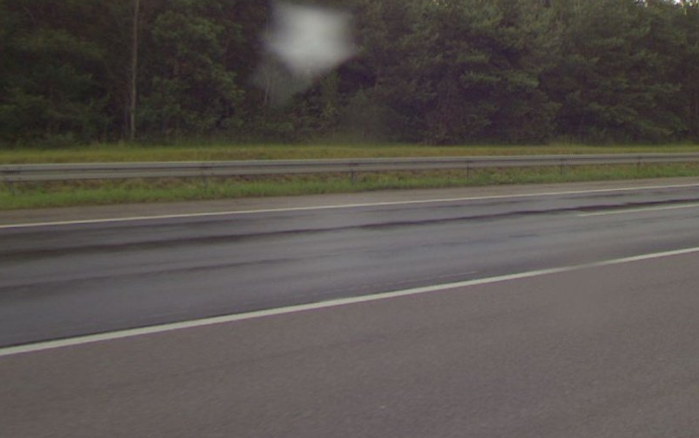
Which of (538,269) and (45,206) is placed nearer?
(538,269)

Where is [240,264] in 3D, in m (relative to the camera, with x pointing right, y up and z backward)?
(-1.18, -0.47, -9.57)

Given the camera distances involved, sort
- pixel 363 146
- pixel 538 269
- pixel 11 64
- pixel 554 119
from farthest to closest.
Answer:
pixel 554 119 → pixel 11 64 → pixel 363 146 → pixel 538 269

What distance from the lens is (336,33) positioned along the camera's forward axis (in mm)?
46609

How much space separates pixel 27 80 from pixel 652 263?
22228 mm

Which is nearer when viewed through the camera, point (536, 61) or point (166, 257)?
point (166, 257)

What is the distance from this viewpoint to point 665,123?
4455 cm

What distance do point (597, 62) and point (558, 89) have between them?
3061 mm

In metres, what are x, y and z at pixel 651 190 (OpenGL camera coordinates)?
(7.41, 0.65, -20.58)

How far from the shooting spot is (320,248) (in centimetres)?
1069

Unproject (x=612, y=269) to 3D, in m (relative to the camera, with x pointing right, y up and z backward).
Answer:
(2.84, -0.53, -9.16)

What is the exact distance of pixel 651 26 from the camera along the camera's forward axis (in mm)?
40605

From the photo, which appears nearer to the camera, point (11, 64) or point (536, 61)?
point (11, 64)

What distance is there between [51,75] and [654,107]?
3183cm

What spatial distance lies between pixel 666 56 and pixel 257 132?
960 inches

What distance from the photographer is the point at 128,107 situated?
30678 millimetres

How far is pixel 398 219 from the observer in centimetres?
1392

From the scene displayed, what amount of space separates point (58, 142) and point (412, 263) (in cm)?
1968

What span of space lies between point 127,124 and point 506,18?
16.4 meters

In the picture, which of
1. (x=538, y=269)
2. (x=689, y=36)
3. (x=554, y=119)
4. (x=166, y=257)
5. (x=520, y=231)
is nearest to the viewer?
(x=538, y=269)

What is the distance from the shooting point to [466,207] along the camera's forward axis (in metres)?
15.9

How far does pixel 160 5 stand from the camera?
103ft

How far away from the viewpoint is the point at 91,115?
28.2m
